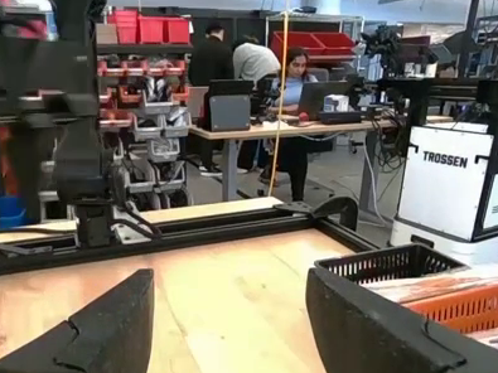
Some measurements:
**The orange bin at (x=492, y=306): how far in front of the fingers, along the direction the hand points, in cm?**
24.4 cm

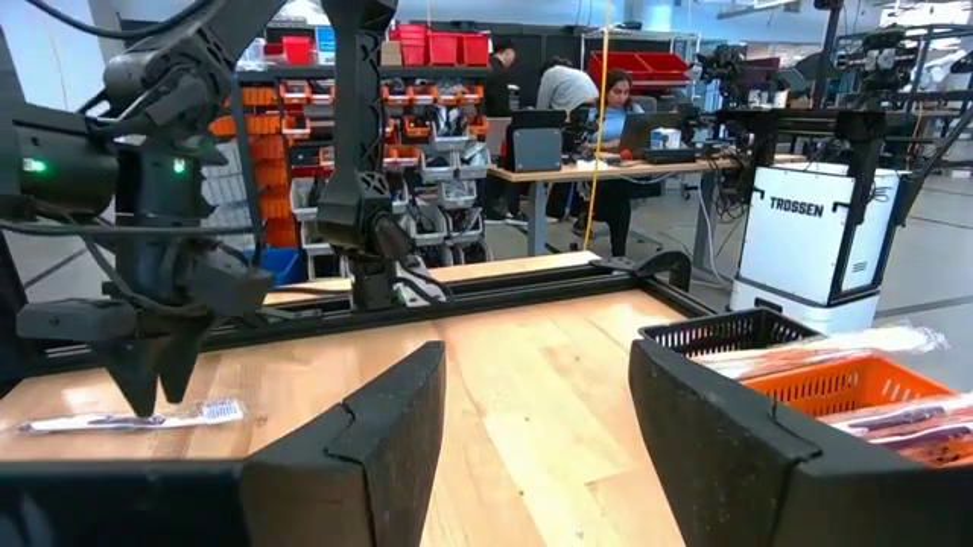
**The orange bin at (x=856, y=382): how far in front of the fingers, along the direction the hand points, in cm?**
24.4 cm

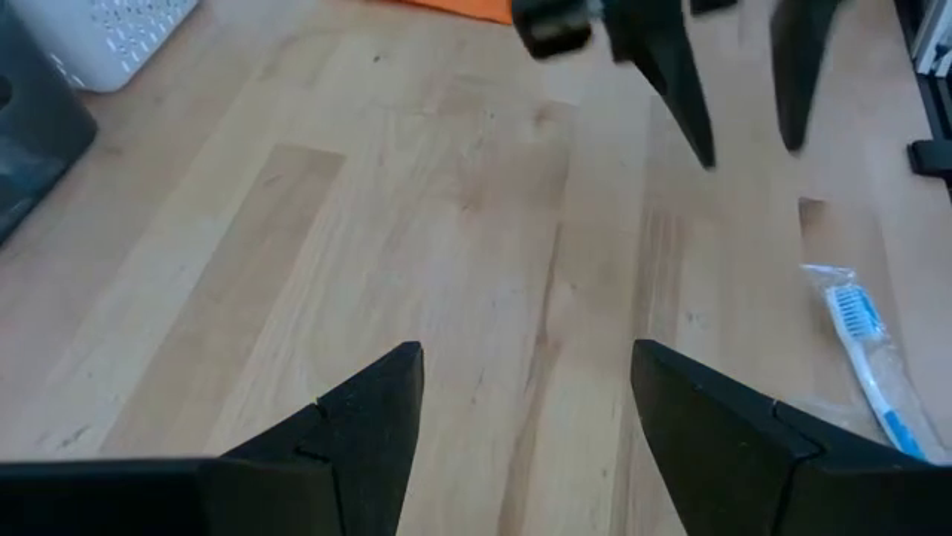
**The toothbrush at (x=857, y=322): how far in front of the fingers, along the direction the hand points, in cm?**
12.6 cm

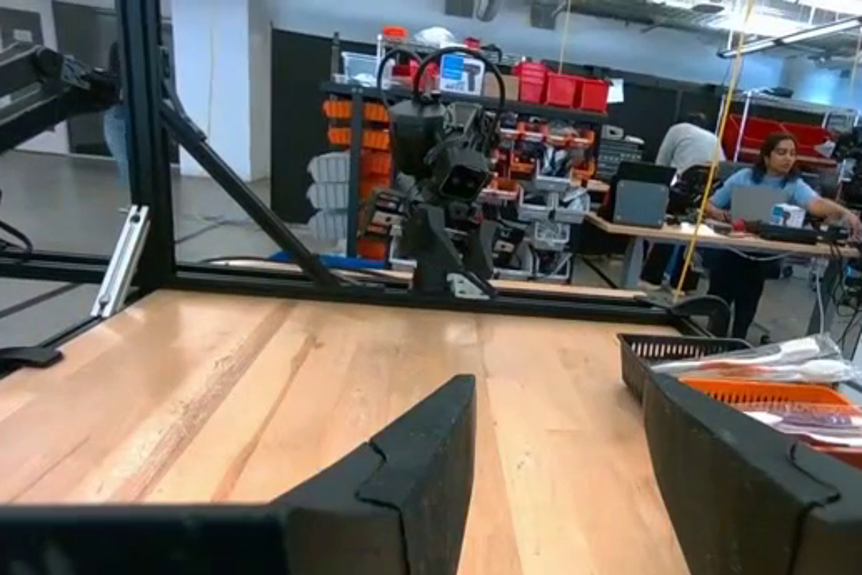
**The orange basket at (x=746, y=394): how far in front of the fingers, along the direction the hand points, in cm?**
33.2 cm

